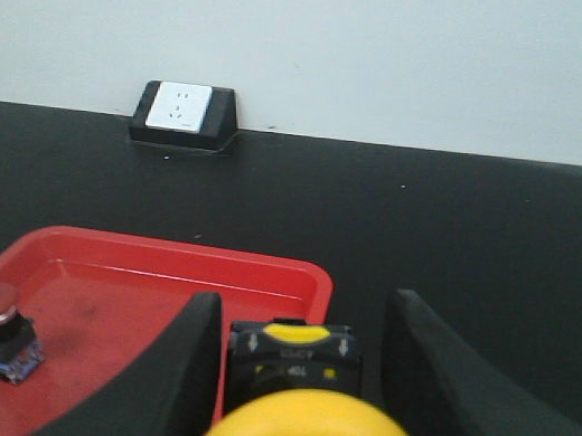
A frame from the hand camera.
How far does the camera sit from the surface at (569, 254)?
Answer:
From where the picture was taken, the surface at (569, 254) is about 62.1 cm away.
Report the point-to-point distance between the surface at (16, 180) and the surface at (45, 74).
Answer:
In the real scene, the surface at (16, 180) and the surface at (45, 74) are separated by 28.0 cm, point to point.
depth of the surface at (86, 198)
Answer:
The surface at (86, 198) sits 72.1 cm from the camera.
